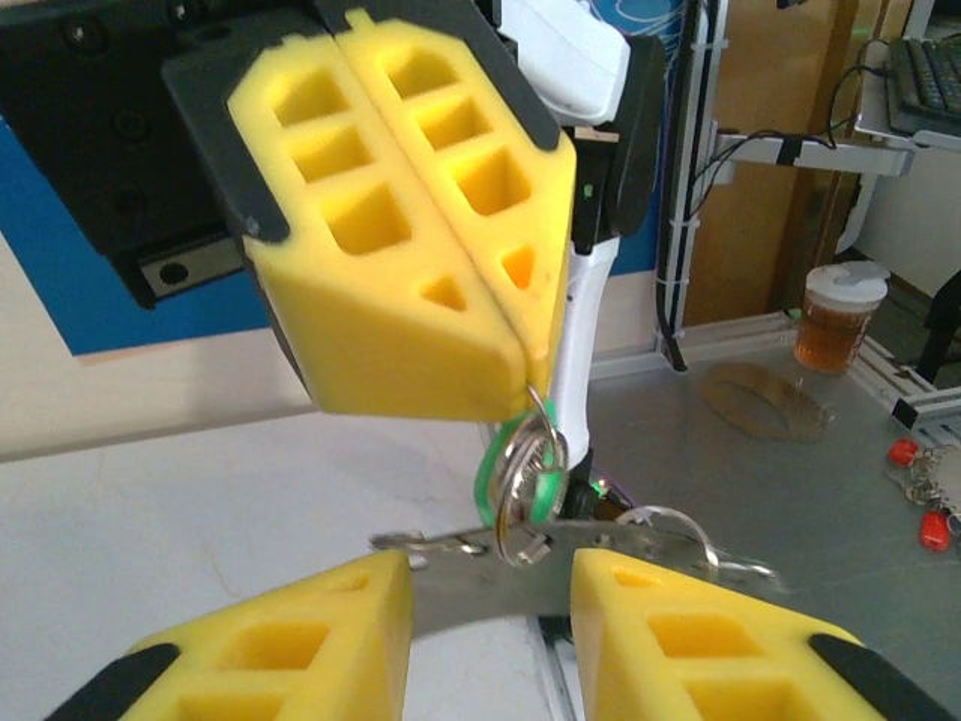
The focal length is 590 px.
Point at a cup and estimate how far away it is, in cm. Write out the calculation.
Pixel: (846, 293)
Edges: (831, 371), (850, 263)
Apparent size = √((850 - 831)² + (371 - 263)²) = 110 px
Physical size ≈ 14.5 cm
Distance = focal length × physical size / apparent size = 590 × 14.5 / 110 = 77.8 cm
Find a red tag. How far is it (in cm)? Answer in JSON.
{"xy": [936, 533], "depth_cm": 58.1}
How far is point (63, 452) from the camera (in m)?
0.789
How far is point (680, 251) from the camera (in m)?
0.774
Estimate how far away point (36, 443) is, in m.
0.809
